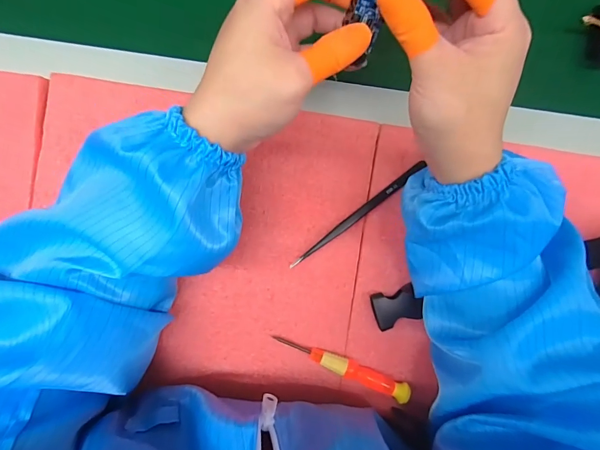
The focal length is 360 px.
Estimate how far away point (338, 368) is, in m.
0.29
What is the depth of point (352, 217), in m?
0.29
